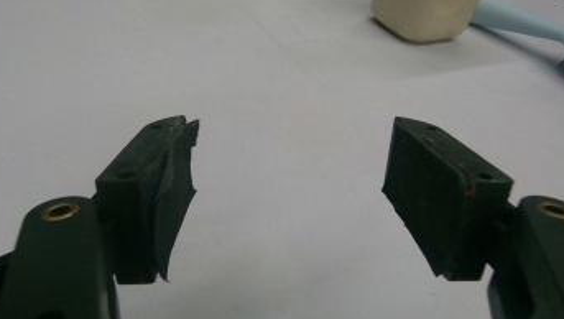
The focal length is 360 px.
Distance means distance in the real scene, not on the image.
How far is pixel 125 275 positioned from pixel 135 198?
20 mm

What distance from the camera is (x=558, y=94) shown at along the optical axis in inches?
12.63

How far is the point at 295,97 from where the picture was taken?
0.255 meters

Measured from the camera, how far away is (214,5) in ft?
1.182

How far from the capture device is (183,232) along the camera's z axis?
0.520 ft

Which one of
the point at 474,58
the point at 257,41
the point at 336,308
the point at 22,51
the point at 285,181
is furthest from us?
the point at 474,58

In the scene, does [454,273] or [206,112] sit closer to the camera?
[454,273]

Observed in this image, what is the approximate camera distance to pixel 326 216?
0.586 feet

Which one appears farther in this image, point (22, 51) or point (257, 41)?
point (257, 41)

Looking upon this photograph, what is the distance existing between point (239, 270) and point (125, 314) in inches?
1.82

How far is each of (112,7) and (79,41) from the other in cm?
7.3

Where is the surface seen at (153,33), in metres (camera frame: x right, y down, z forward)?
(-0.108, -0.106, 0.298)

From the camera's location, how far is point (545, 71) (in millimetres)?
353

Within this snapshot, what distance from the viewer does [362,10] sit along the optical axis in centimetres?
40.7

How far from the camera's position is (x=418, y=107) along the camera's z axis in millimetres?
270

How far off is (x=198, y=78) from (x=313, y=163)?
0.111 m

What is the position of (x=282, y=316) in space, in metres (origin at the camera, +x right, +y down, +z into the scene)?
(0.000, 0.061, 0.138)

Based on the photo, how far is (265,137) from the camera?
0.218 metres

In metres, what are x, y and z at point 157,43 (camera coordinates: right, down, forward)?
(-0.101, -0.094, 0.286)

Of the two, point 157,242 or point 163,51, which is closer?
point 157,242

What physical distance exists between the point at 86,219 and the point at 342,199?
0.459 ft

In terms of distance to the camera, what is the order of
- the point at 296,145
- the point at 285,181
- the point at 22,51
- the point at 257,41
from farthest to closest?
the point at 257,41
the point at 22,51
the point at 296,145
the point at 285,181

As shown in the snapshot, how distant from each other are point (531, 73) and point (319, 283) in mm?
326
